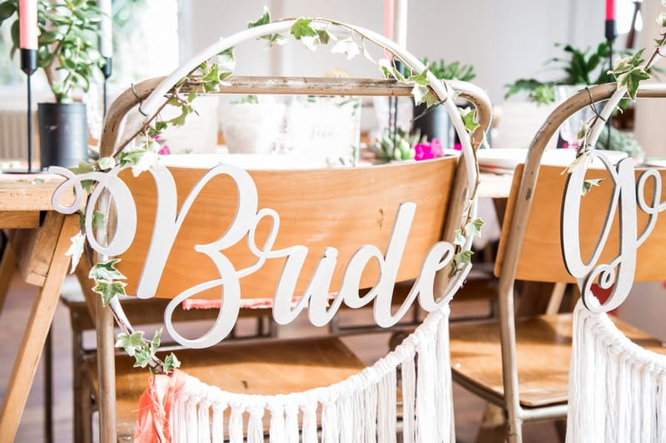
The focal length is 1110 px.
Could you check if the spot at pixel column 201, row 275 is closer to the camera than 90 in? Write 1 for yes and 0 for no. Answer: 1
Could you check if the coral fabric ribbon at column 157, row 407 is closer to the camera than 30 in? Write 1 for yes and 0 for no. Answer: 0
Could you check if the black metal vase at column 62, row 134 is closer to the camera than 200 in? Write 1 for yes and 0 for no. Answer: 1
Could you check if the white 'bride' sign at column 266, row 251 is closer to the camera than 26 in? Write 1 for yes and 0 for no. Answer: 0
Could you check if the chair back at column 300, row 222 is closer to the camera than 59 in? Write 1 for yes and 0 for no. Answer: 1
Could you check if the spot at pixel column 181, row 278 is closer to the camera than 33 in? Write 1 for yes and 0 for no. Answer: 0
